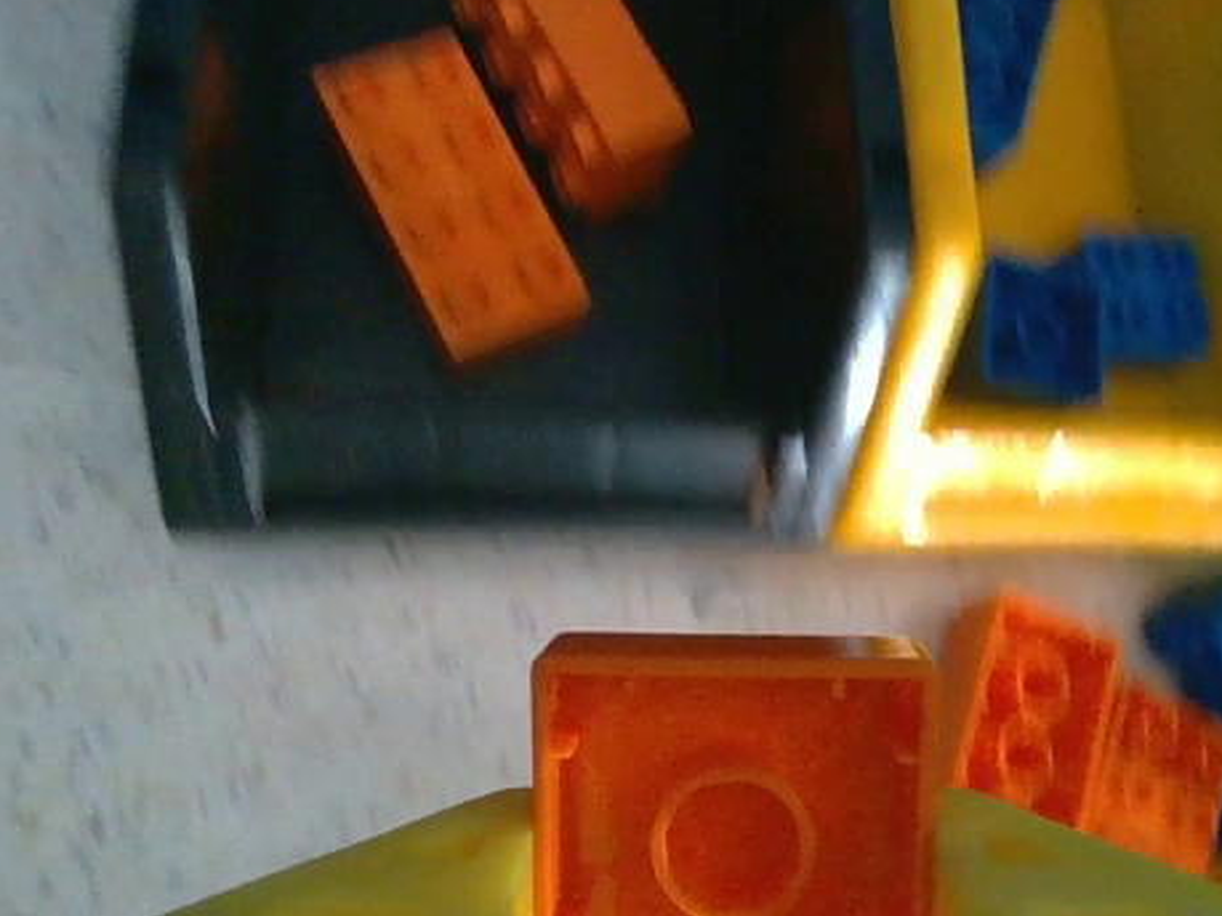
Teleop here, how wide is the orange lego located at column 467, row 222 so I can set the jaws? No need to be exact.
Approximately 3 cm.

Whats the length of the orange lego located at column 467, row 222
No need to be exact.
I'd put the orange lego located at column 467, row 222 at 7 cm.

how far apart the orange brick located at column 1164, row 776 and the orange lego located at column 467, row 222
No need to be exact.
~19 cm

